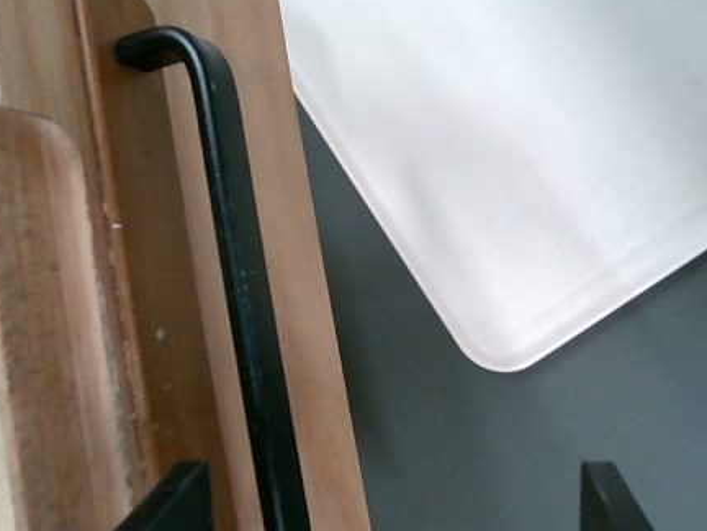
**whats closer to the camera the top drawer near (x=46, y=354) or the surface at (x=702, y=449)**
top drawer near (x=46, y=354)

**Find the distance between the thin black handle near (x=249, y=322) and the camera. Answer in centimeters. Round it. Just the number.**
17

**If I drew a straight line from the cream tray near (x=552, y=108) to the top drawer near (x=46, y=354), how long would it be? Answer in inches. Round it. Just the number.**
13

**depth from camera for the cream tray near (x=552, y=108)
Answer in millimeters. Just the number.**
380

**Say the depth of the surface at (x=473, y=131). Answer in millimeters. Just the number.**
404

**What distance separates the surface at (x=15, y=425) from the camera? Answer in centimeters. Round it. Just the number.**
15

